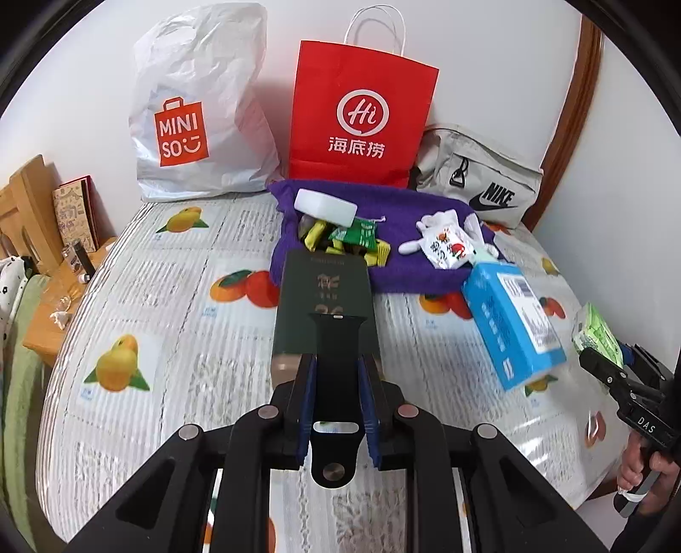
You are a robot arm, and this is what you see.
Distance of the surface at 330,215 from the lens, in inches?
That's 11.8 in.
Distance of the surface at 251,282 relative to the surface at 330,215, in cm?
Around 12.0 cm, point to point.
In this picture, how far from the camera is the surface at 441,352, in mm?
It's roughly 268 mm from the lens.
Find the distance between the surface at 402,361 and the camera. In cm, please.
Depth: 25.5 cm.
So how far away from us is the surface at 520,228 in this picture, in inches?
Somewhere near 22.2 in.
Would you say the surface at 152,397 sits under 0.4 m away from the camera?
Yes.
